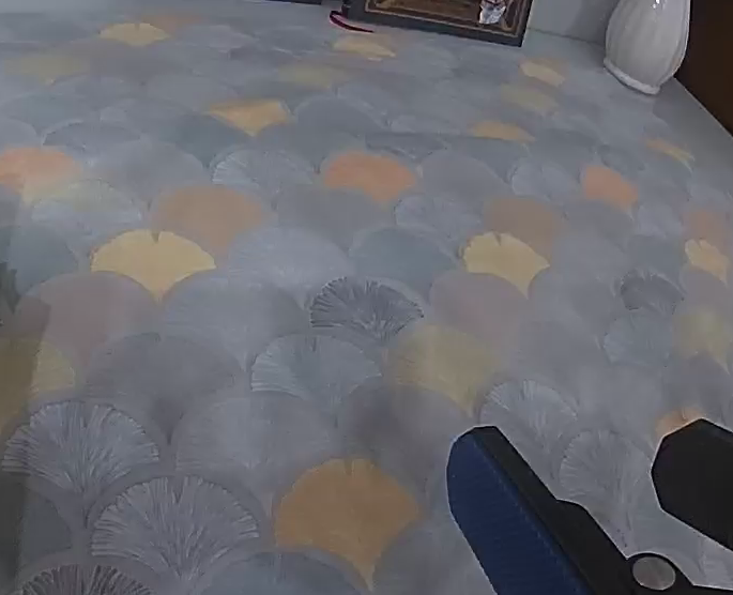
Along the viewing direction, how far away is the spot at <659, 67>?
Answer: 65.1 centimetres
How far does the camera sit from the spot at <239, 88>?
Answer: 43.0 centimetres
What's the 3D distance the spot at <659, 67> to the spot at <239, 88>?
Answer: 48.8 centimetres
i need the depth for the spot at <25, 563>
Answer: 18.4 centimetres
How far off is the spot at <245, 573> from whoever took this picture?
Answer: 21.1 centimetres
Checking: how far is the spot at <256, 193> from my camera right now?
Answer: 35.3 centimetres
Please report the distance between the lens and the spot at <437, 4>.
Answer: 60.2 centimetres
